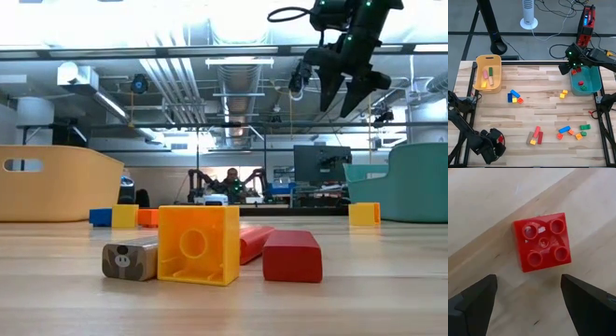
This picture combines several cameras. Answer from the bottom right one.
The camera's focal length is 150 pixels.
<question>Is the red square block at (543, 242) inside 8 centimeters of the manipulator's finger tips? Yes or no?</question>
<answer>yes</answer>
